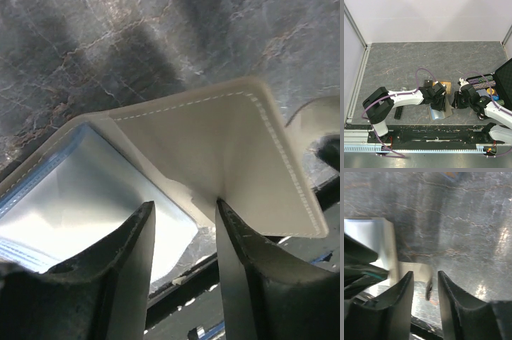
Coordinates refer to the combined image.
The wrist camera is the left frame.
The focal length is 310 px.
The horizontal offset in the image from the tool tip to the card holder seen at (x=224, y=151) is 0.6 inches to the right.
